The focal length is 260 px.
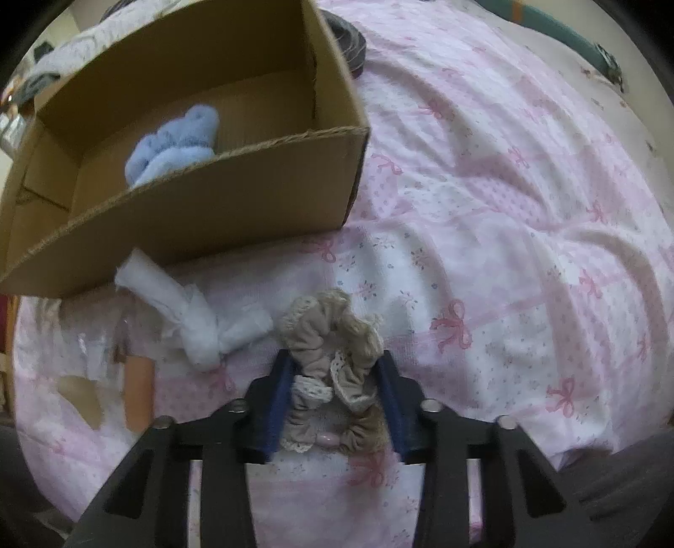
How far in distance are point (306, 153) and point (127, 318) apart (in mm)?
154

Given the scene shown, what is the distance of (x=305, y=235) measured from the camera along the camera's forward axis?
0.147 m

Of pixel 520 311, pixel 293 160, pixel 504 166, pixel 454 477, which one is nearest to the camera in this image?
pixel 454 477

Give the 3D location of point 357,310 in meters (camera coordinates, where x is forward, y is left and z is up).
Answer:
(0.124, -0.011, -0.008)

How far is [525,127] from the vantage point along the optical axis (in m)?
0.159

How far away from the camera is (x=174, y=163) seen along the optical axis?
0.113 meters

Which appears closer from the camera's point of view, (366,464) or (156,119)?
(366,464)

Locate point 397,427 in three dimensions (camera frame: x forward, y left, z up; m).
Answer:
(0.071, -0.019, -0.042)

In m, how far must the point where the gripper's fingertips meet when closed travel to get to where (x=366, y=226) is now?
0.079

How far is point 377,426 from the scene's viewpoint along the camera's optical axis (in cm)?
10.6

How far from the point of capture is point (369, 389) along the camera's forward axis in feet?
0.350

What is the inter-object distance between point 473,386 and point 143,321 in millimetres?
198

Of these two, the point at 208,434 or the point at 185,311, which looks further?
the point at 185,311

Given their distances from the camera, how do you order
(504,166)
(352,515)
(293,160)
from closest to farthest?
(293,160), (352,515), (504,166)

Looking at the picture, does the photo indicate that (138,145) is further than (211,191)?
Yes

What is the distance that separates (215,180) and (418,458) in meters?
0.106

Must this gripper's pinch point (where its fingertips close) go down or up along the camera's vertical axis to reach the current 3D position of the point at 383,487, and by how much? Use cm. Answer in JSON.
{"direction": "down", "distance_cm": 6.5}

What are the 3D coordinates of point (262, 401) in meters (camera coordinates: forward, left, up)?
(0.082, 0.025, -0.038)

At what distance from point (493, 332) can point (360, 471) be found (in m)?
0.100

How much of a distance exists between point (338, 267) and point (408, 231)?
4.5 cm

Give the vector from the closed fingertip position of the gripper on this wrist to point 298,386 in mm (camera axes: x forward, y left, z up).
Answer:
(-26, 16, -3)

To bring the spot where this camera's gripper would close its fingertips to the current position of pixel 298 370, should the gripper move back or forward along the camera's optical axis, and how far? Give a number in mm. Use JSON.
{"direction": "back", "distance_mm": 20}

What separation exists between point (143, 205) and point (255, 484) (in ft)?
0.454

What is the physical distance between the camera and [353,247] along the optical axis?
0.469 ft

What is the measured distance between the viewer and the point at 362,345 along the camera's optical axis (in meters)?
0.105

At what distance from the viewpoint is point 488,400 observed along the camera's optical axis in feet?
0.381

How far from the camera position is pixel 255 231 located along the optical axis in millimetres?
124
